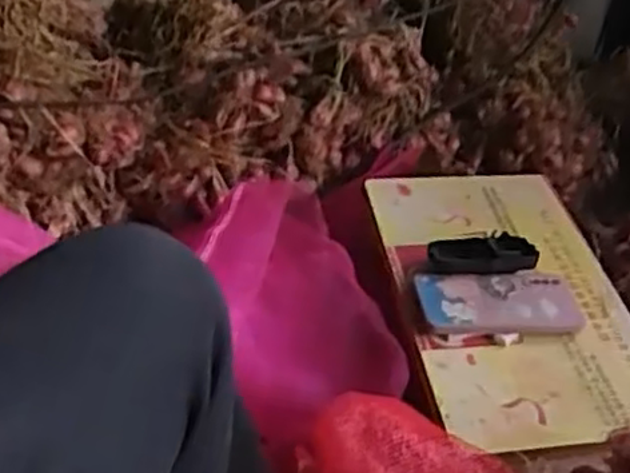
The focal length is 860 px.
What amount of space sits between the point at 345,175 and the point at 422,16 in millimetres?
266

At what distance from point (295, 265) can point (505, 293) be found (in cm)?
21.7

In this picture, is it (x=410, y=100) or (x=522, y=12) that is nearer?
(x=410, y=100)

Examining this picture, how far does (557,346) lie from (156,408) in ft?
1.73

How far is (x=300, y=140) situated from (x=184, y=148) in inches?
5.65

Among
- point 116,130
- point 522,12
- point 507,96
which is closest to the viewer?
point 116,130

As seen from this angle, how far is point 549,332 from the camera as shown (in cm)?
84.5

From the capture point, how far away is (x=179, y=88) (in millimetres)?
1099

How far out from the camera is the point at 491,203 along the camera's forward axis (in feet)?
3.33

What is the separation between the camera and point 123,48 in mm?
1117

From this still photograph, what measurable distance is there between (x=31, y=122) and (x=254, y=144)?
265mm

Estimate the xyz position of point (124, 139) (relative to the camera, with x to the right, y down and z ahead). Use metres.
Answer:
(-0.232, -0.118, 1.044)

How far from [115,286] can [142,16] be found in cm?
78.7

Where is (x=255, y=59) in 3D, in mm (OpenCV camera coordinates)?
(-76, -225, 1091)

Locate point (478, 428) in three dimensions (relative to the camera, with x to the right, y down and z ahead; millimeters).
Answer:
(144, 169, 754)

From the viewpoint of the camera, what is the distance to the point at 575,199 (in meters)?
1.20

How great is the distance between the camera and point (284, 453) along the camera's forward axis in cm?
79.4

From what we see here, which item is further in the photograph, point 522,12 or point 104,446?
point 522,12

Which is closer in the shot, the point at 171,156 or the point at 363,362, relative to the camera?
the point at 363,362

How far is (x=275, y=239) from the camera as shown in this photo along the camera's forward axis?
3.026 feet

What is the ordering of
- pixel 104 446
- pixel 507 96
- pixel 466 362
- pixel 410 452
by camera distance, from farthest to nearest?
pixel 507 96 → pixel 466 362 → pixel 410 452 → pixel 104 446

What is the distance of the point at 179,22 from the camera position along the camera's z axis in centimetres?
106.9

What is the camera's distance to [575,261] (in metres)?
0.95
